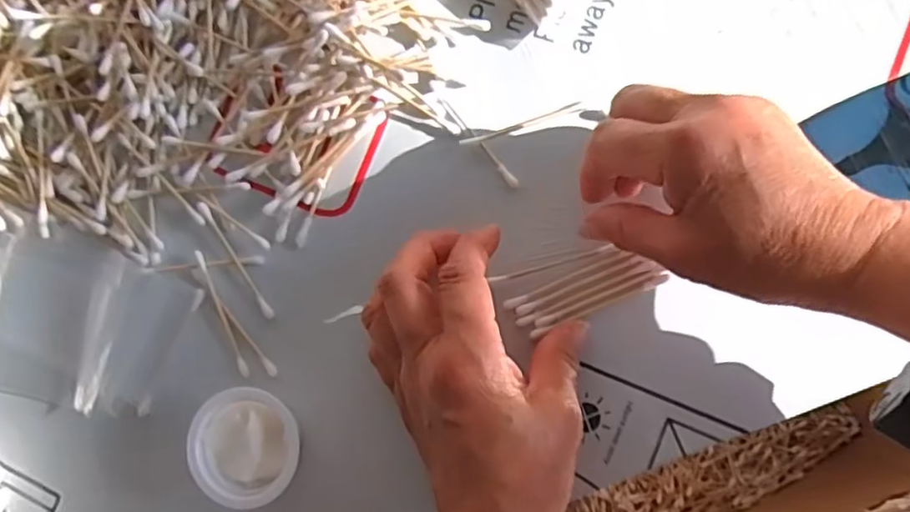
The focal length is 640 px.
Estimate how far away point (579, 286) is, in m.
0.310
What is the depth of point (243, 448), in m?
0.299
